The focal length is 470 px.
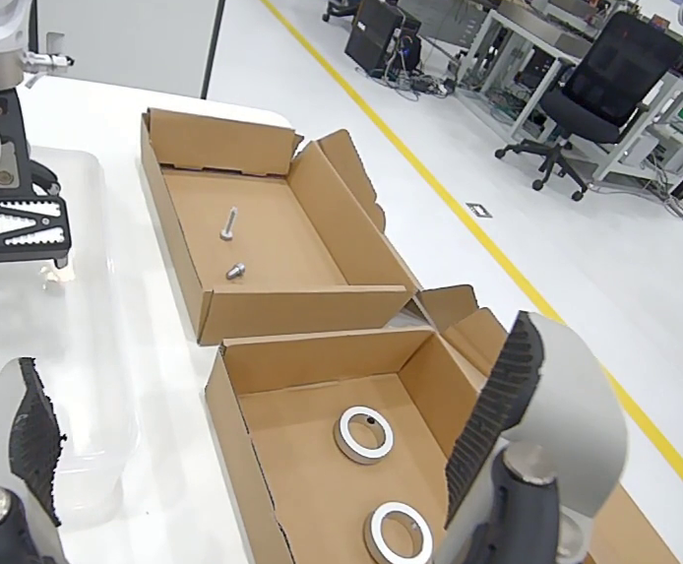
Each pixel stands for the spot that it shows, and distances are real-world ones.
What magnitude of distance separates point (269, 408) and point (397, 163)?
2510 mm

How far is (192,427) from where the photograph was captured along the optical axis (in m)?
0.353

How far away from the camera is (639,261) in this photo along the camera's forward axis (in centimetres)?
301.4

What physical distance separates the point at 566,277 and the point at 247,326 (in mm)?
2412

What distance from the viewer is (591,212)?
3.325 meters

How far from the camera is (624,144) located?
11.251 feet

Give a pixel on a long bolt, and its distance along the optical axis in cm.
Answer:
(228,227), 54.3 cm

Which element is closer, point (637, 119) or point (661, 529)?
point (661, 529)

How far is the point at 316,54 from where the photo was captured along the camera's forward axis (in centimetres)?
366.5

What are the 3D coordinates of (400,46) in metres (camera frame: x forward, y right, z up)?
(3.803, 0.403, 1.776)

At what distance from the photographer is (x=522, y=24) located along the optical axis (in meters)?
3.905

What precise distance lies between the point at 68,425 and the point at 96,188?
0.206 meters

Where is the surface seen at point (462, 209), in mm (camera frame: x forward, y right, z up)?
(2638, 608, 381)

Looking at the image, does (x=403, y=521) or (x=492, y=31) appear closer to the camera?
(x=403, y=521)

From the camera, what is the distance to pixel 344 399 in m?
0.432

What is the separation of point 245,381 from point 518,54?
4896 mm

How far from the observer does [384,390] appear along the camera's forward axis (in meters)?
0.460

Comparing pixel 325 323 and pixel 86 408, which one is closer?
pixel 86 408

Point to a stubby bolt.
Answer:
(235, 274)
